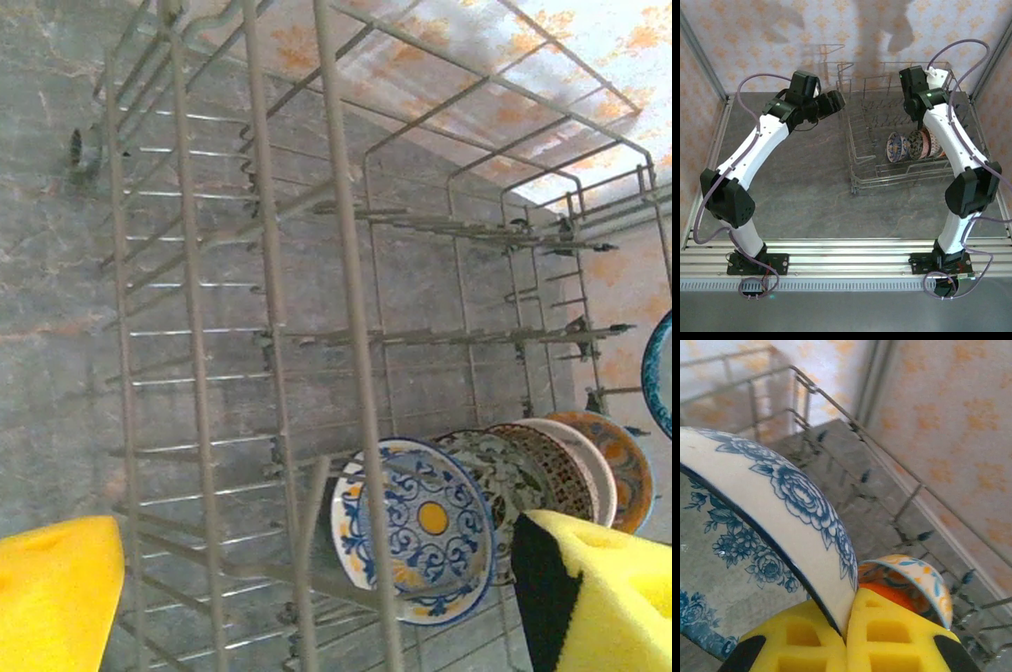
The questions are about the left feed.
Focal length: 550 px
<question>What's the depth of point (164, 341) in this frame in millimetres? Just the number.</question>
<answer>365</answer>
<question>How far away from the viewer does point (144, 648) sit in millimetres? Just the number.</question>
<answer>322</answer>
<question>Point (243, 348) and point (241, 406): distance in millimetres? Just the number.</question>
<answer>42</answer>
